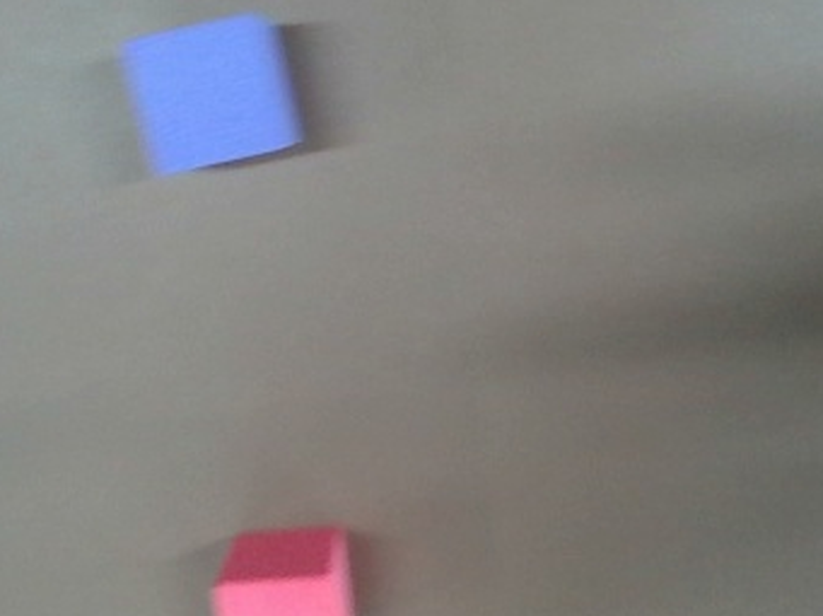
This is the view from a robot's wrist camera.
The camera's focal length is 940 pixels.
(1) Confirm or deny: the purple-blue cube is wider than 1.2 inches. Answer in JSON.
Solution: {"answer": true}
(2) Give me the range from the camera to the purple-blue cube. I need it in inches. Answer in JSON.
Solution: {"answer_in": 16.5}
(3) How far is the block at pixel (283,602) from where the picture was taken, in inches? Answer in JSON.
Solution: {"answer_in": 19.1}
